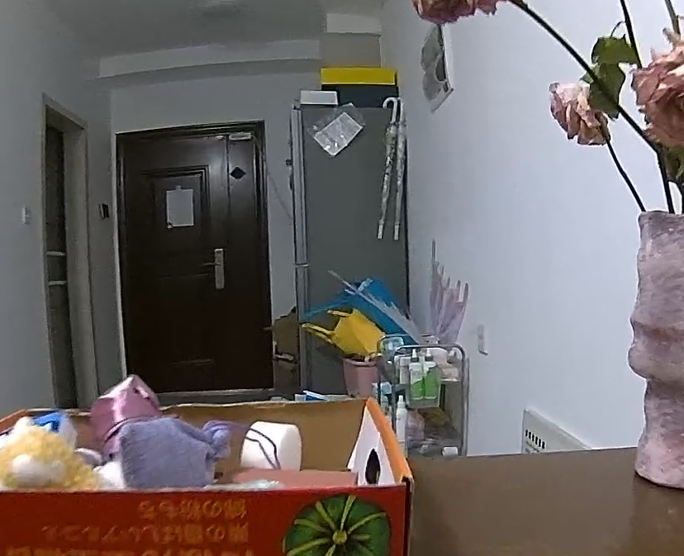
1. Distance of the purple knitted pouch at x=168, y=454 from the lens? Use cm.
35.0 centimeters.
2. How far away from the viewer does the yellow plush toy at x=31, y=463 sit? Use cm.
31.0 centimeters.
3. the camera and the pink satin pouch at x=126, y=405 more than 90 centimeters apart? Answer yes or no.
No.
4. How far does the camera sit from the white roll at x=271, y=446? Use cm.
45.5 centimeters.
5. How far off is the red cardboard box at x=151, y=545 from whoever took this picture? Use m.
0.299 meters.
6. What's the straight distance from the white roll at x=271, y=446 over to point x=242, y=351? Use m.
4.351 meters.
